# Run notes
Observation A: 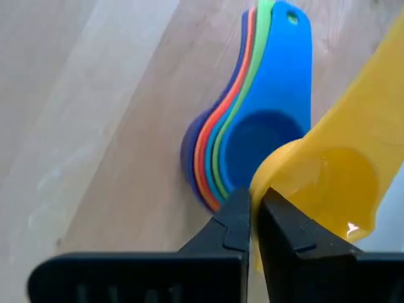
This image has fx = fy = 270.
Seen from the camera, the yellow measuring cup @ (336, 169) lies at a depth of 103 millimetres.
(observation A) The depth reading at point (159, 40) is 208 millimetres.
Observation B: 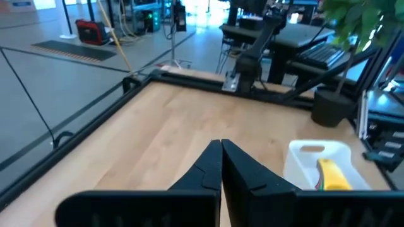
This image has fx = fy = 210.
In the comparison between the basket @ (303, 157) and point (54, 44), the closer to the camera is the basket @ (303, 157).
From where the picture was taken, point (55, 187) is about 409 millimetres away.
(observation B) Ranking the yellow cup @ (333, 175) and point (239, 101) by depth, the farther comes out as point (239, 101).
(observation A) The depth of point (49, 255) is 195 millimetres.
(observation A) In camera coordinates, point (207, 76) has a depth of 218 millimetres.
